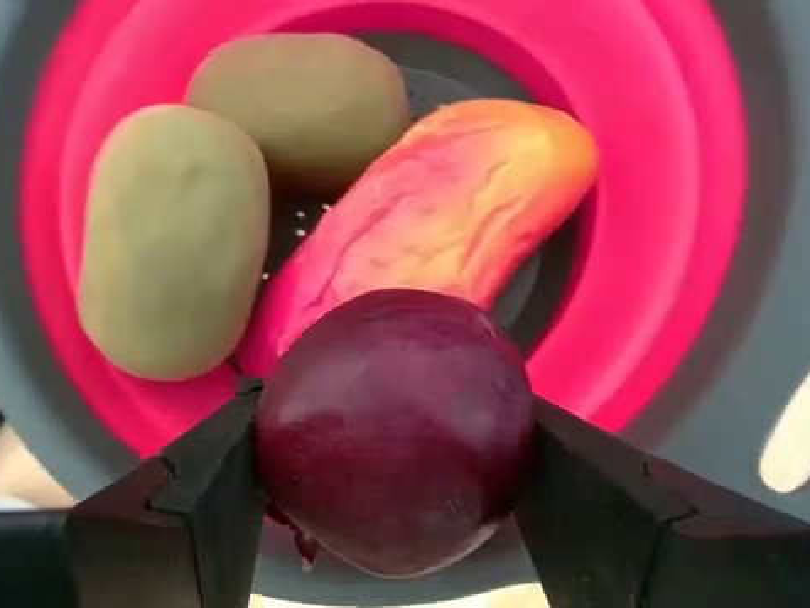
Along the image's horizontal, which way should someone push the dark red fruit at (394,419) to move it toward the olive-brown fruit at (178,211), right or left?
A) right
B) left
B) left
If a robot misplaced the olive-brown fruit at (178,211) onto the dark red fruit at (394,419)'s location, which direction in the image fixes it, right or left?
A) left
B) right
A) left
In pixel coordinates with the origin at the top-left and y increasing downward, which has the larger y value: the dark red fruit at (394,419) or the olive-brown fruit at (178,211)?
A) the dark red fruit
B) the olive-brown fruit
A) the dark red fruit
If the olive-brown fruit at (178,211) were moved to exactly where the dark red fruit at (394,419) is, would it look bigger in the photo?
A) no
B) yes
B) yes
